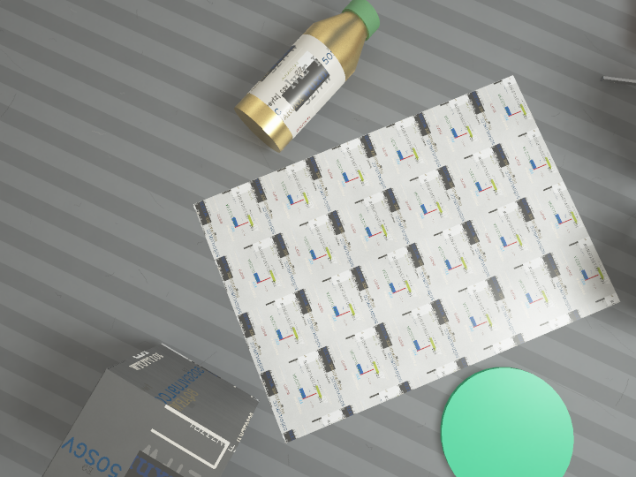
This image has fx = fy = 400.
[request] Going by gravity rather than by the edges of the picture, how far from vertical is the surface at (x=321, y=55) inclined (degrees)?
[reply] 78
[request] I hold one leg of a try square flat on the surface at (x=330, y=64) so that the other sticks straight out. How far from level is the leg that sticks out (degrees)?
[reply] 54
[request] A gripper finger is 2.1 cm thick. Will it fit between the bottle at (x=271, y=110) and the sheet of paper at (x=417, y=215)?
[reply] no
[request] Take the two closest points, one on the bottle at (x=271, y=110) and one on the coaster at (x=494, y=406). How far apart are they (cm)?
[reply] 23.7
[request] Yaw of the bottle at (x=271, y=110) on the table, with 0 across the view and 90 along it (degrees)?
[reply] 48
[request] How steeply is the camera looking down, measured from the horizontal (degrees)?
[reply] 85
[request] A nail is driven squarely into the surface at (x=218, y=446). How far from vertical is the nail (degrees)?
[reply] 0
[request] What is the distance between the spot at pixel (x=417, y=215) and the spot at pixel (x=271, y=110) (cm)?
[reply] 14.6
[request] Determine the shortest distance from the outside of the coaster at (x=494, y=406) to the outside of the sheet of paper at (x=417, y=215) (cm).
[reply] 0.7
